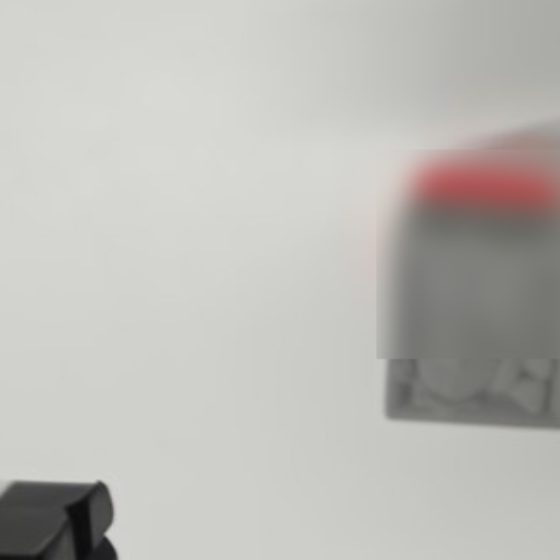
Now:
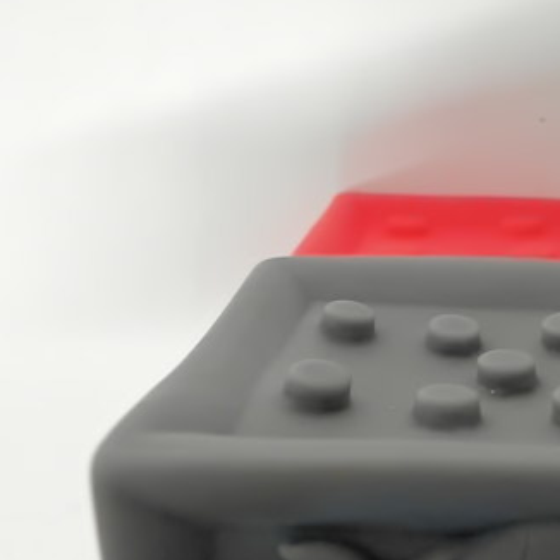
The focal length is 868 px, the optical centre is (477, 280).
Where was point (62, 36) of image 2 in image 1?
[281, 80]
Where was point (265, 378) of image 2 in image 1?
[418, 234]
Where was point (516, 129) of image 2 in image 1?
[512, 142]
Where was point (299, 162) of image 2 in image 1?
[397, 152]
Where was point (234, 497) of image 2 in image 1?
[416, 263]
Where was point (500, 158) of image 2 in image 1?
[503, 157]
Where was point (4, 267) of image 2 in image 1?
[234, 198]
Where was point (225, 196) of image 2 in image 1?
[356, 168]
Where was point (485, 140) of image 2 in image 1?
[496, 146]
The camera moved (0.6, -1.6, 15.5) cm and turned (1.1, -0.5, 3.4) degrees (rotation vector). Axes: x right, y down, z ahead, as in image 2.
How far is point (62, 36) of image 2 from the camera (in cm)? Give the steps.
In image 1: (281, 80)
Lens distortion: small
Without the rotation = (281, 80) rotated by (-1.1, 0.5, -3.4) degrees = (279, 109)
Shift in x = 279 - 62 = 217 px
Pixels from centre = 279 - 477 = -198 px
Depth = (focal length * move right - pixels from centre * move ahead) / shift = (868 * 0.6 - (-198) * 15.5) / 217 = (520.8 - (-3069)) / 217 = 3589.8 / 217 = 16.5 cm
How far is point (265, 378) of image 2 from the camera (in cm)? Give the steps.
In image 1: (418, 234)
Lens distortion: small
Without the rotation = (418, 234) rotated by (-1.1, 0.5, -3.4) degrees = (424, 254)
Shift in x = 424 - 265 = 159 px
Pixels from centre = 424 - 477 = -53 px
Depth = (focal length * move right - pixels from centre * move ahead) / shift = (868 * 0.6 - (-53) * 15.5) / 159 = (520.8 - (-821.5)) / 159 = 1342.3 / 159 = 8.4 cm
